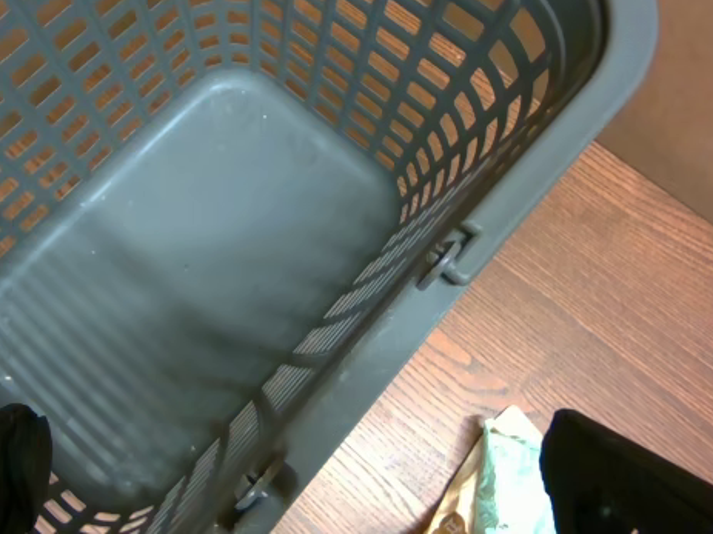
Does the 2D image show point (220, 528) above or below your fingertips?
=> Below.
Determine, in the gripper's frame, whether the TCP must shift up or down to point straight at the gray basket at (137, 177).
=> Down.
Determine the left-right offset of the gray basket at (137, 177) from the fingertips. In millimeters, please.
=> Left 133 millimeters.
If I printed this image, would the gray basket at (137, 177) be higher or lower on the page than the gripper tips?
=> Higher.
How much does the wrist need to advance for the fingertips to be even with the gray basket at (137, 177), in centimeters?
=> About 36.4 centimeters.
